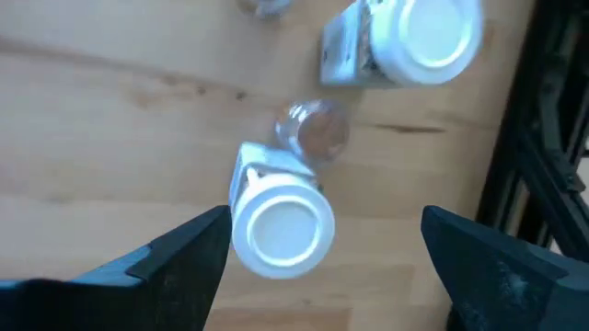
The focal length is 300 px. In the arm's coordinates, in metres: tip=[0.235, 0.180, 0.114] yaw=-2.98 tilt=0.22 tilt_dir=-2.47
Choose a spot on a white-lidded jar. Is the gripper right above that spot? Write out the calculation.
White-lidded jar: at (280, 225)
Spot straight below the gripper: (316, 198)
Error right in the picture ~ -0.016 m
Error up in the picture ~ -0.011 m
Picture right, in the arm's axes = (cos(yaw), sin(yaw)) = (cos(-2.98), sin(-2.98)) = (-0.987, -0.161)
Picture up, in the arm's axes = (-sin(yaw), cos(yaw)) = (0.161, -0.987)
Move = error right * picture right + error up * picture up = -0.016 * (-0.987, -0.161) + (-0.011) * (0.161, -0.987) = (0.014, 0.013) m
Target = tip + move = (0.235, 0.180) + (0.014, 0.013) = (0.249, 0.193) m
Distance to move = sqrt(0.014**2 + 0.013**2) = 0.019 m
Lined up (within 0.02 m)? 0.019 < 0.02, so yes
